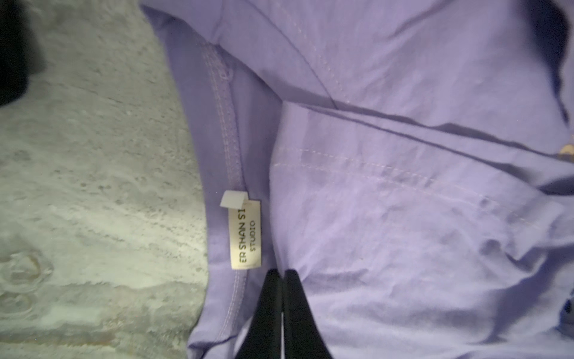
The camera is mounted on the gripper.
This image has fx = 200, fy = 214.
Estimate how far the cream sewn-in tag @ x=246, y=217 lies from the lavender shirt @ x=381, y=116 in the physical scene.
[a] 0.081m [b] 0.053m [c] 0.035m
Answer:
a
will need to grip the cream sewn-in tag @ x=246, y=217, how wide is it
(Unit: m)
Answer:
0.017m.
